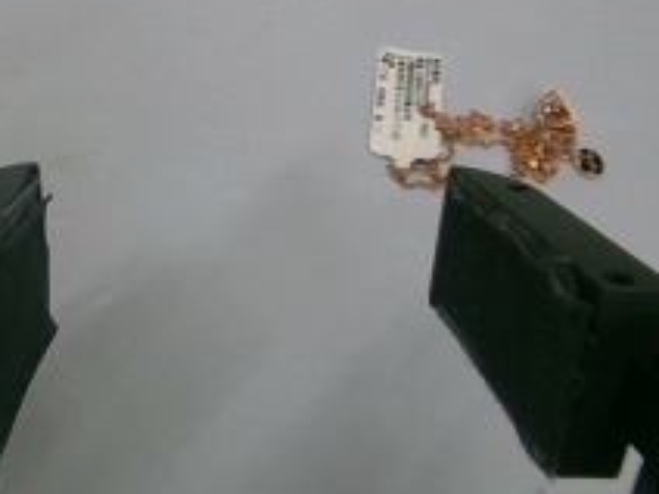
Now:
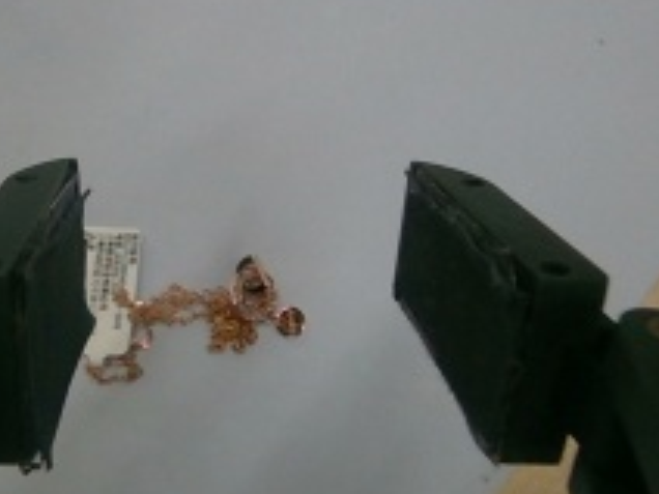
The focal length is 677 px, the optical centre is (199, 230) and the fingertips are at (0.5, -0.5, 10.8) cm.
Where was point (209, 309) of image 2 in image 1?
[509, 137]
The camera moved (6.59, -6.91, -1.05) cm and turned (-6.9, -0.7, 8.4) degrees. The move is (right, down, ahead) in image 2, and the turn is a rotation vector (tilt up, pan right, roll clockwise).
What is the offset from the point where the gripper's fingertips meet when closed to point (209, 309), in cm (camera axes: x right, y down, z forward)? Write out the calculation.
Match in image 1: (509, 137)
Lens distortion: small
With the camera's turn undone = (509, 137) rotated by (6.9, 0.7, -8.4) degrees = (504, 5)
Disparity in y = 5 − 309 = -304 px
Pixels from centre = 5 − 230 = -225 px
Depth = (focal length × move down − pixels from centre × move ahead) / disparity = (677 × (-6.91) − (-225) × (-1.05)) / (-304) = (-4678.07 − 236.25) / (-304) = -4914.32 / (-304) = 16.2 cm
Right of the camera = (x − centre x) × depth / focal length = (209 − 199) × 16.2 / 677 = 0.2 cm
Down from the camera = (y − centre y) × depth / focal length = (309 − 230) × 16.2 / 677 = 1.9 cm
From the fingertips = (right, down, depth) − fingertips = (0.2, 1.9, 16.2) − (0.5, -0.5, 10.8) = (-0.3, 2.4, 5.4) cm
Between the fingers? no
